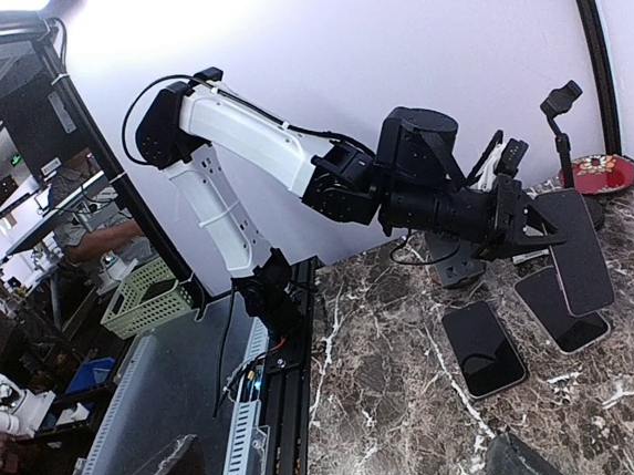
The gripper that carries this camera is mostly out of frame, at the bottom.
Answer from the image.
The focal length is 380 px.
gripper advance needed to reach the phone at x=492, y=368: 10.1 in
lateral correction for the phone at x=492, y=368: right
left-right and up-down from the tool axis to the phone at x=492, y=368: 6.8 in right, then 7.7 in down
